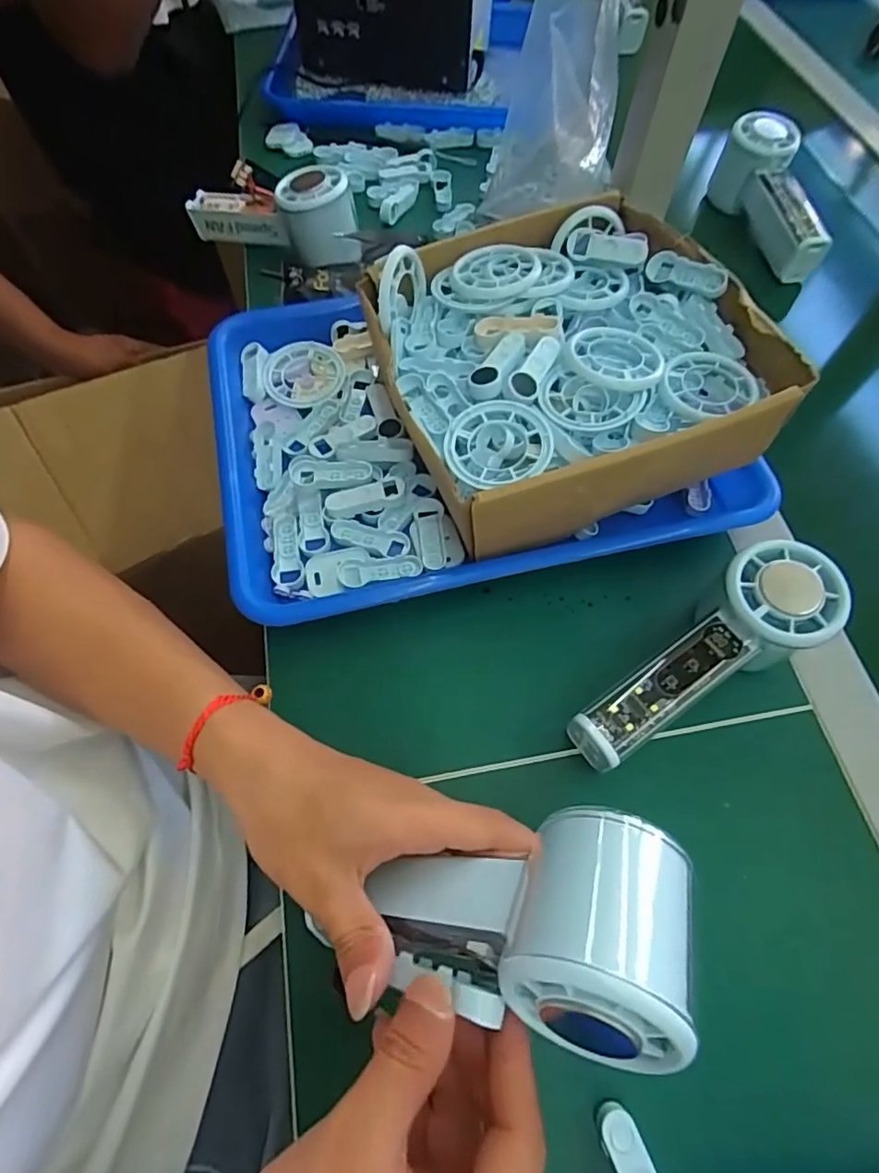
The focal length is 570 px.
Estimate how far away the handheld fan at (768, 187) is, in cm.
47.9
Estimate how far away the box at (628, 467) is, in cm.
35.8
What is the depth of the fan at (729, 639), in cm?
29.9
